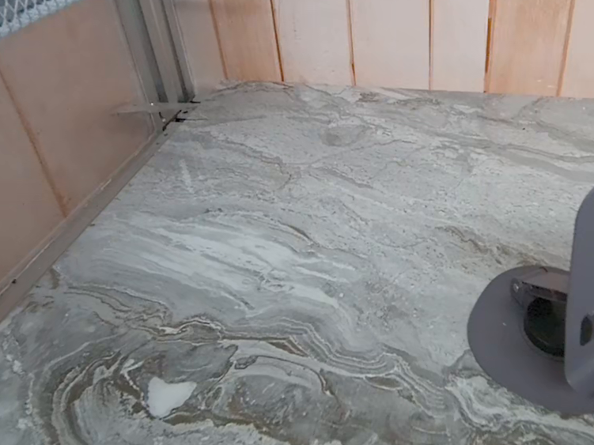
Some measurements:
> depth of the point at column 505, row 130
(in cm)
38.6
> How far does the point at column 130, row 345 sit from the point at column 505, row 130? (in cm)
28.4
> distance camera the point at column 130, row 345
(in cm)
28.5
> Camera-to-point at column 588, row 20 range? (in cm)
39.2
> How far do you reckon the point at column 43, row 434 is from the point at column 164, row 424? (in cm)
4.9
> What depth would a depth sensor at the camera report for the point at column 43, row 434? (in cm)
25.6
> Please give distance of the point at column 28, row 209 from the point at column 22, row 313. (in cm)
13.3
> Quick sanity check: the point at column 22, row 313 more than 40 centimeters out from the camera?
No.
